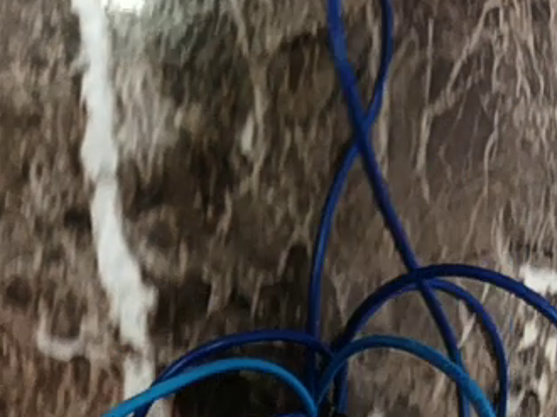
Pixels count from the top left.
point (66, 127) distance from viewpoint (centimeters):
8.8
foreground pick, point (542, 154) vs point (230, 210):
point (230, 210)
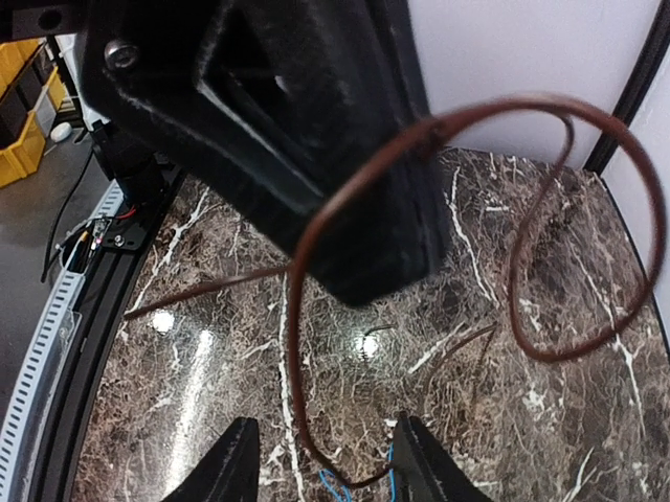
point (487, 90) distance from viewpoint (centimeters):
49.8
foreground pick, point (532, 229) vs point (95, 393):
point (95, 393)
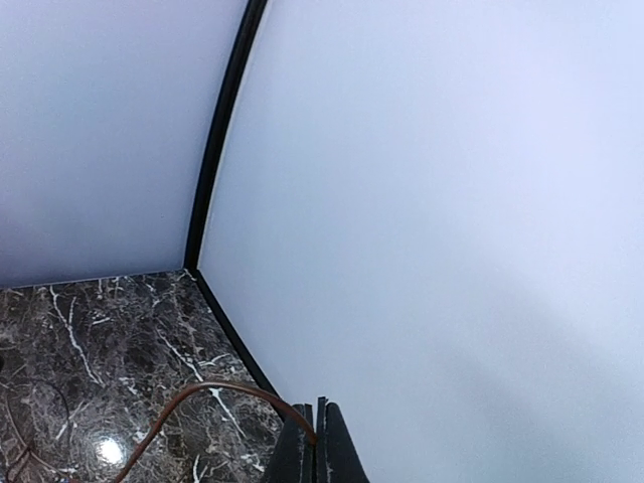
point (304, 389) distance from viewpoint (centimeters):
56.7
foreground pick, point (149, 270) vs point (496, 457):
point (496, 457)
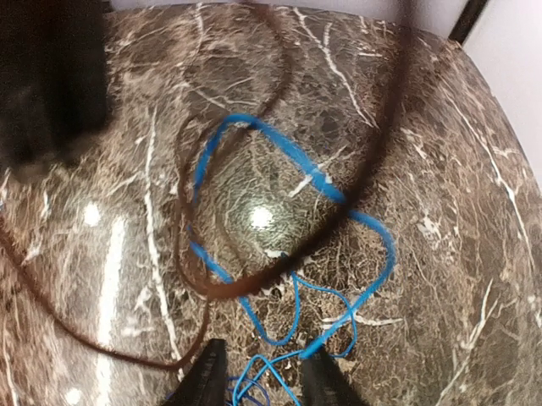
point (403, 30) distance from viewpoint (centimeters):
41.9
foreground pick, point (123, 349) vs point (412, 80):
point (123, 349)
